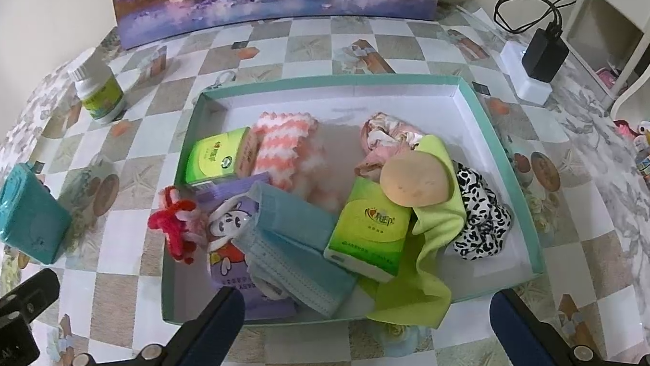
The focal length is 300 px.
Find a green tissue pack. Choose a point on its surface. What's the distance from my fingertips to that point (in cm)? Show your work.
Where the fingertips would meet: pixel (366, 283), depth ≈ 12.9 cm
Green tissue pack: pixel (365, 244), depth ≈ 18.5 cm
Ahead = object depth − fingertip depth = 18.5 − 12.9 = 5.6 cm
Right of the fingertips ≈ 0.0 cm
Down from the fingertips ≈ -1.0 cm
Distance = √(ahead² + right² + down²) = √(5.6² + 0.0² + (-1.0)²) = 5.7 cm
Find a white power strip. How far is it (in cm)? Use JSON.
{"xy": [531, 90], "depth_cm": 34.2}
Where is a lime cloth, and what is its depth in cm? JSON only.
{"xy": [416, 298], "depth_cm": 19.8}
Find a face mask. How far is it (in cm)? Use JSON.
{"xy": [286, 237], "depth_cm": 18.3}
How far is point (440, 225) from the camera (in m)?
0.204
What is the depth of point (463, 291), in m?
0.219
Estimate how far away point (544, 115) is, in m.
0.344
